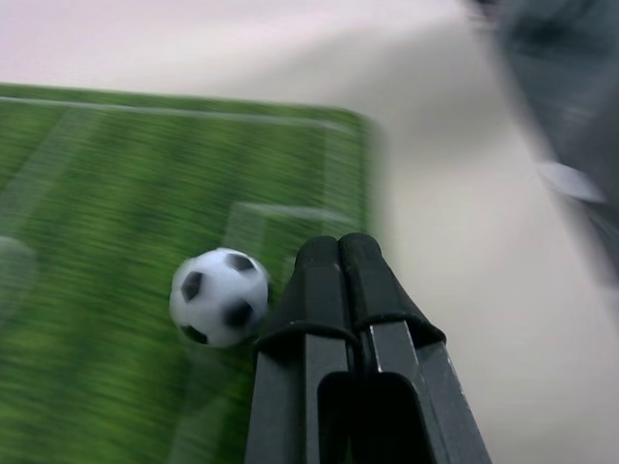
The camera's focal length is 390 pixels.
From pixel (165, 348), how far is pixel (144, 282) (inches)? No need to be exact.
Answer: 1 inch
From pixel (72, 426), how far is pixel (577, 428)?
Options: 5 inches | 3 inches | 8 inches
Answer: 5 inches
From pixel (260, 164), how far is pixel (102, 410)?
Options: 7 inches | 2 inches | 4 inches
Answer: 4 inches
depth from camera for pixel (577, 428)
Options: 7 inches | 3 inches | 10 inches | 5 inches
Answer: 3 inches
